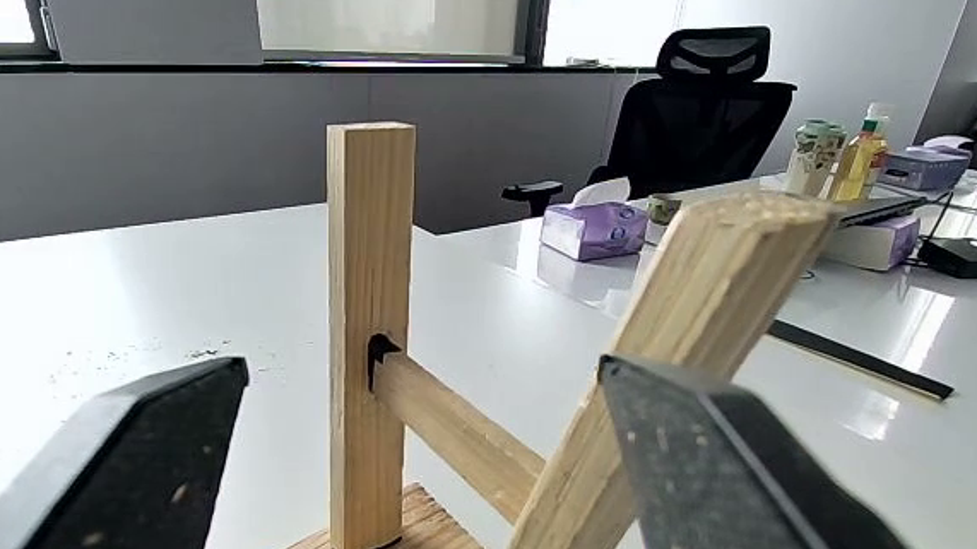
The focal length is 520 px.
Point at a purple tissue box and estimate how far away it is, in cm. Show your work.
Position in the image: (592, 231)
Opposite edges: (541, 235), (645, 228)
Span in pixels = √((645 − 541)² + (235 − 228)²) = 104 px
Actual span ≈ 14.6 cm
Depth = focal length × actual span / span in pixels = 520 × 14.6 / 104 = 73.0 cm
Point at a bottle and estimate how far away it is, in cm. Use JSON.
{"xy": [858, 154], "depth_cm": 92.5}
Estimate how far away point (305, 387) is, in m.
0.448
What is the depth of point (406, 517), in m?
0.276
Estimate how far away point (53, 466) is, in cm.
6.3
